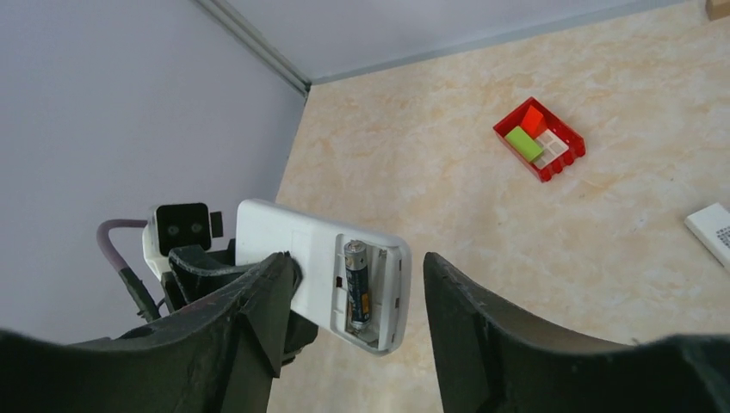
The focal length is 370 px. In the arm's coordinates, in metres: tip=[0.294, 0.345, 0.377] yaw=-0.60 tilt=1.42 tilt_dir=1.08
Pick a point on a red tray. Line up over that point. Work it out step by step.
Red tray: at (561, 129)
Where the gripper would land: (374, 270)
Offset right in the image ≈ 0.089 m
Offset up in the image ≈ 0.263 m
Image right, in the arm's axes = (cos(yaw), sin(yaw)) = (cos(-0.60), sin(-0.60)) = (0.825, -0.565)
Image up, in the arm's axes = (-sin(yaw), cos(yaw)) = (0.565, 0.825)
Move = offset right × image right + offset up × image up = 0.089 × (0.825, -0.565) + 0.263 × (0.565, 0.825) = (0.222, 0.167) m
Target = tip + move = (0.294, 0.345) + (0.222, 0.167) = (0.516, 0.512) m
Length of the move = √(0.222² + 0.167²) = 0.278 m
Lined up already (within 0.02 m)? 0.278 ≥ 0.02, so no
